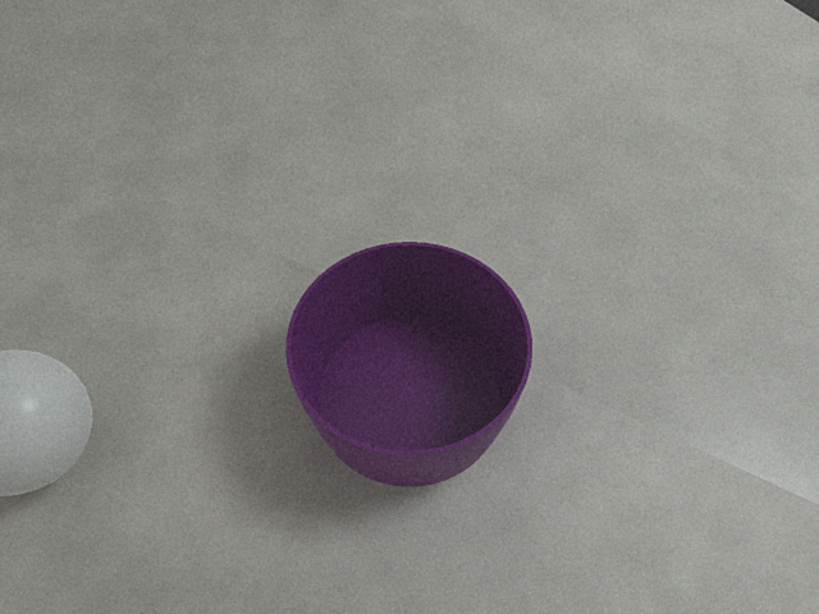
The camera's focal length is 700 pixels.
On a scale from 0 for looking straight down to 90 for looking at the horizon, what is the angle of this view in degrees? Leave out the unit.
33
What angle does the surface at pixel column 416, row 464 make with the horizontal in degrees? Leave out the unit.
85
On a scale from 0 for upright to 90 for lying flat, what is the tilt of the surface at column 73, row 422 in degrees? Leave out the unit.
12
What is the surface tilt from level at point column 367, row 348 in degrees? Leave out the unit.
0
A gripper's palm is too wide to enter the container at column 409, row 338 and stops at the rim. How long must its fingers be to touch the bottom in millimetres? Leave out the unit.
57
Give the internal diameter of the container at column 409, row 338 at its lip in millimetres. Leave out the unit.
108
